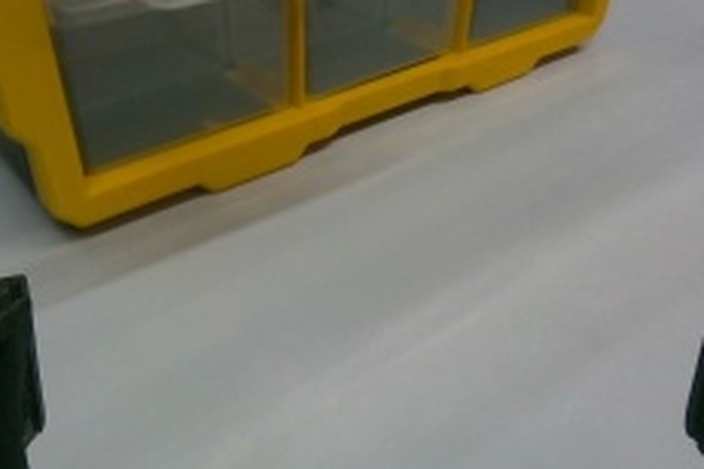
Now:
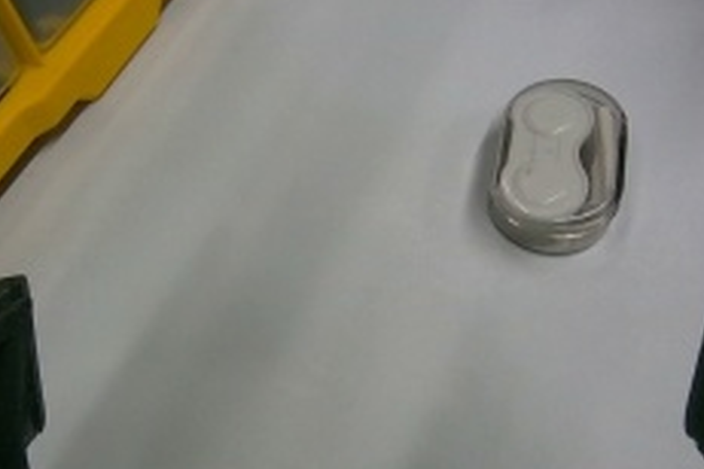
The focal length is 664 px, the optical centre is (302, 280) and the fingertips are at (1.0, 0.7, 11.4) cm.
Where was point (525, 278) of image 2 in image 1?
out of view
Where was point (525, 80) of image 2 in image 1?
out of view
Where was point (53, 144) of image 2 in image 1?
[441, 103]
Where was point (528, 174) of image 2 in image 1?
out of view
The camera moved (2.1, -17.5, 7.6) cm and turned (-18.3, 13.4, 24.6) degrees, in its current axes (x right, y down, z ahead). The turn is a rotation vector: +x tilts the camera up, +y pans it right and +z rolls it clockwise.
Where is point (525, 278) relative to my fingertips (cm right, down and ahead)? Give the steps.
Same point in image 1: out of view, so can't triangulate
Depth by eye ≈ 21.5 cm
Right of the camera = (x - centre x) × depth / focal length = (525 - 302) × 21.5 / 664 = 7.2 cm
Down from the camera = (y - centre y) × depth / focal length = (278 - 280) × 21.5 / 664 = -0.1 cm
From the fingertips = (right, down, depth) - fingertips = (7.2, -0.1, 21.5) - (1.0, 0.7, 11.4) = (6.2, -0.8, 10.1) cm
Between the fingers? no
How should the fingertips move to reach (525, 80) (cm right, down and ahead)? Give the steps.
Same point in image 1: out of view, so can't triangulate
Depth by eye ≈ 25.9 cm
Right of the camera = (x - centre x) × depth / focal length = (525 - 302) × 25.9 / 664 = 8.7 cm
Down from the camera = (y - centre y) × depth / focal length = (80 - 280) × 25.9 / 664 = -7.8 cm
From the fingertips = (right, down, depth) - fingertips = (8.7, -7.8, 25.9) - (1.0, 0.7, 11.4) = (7.7, -8.5, 14.5) cm
Between the fingers? no
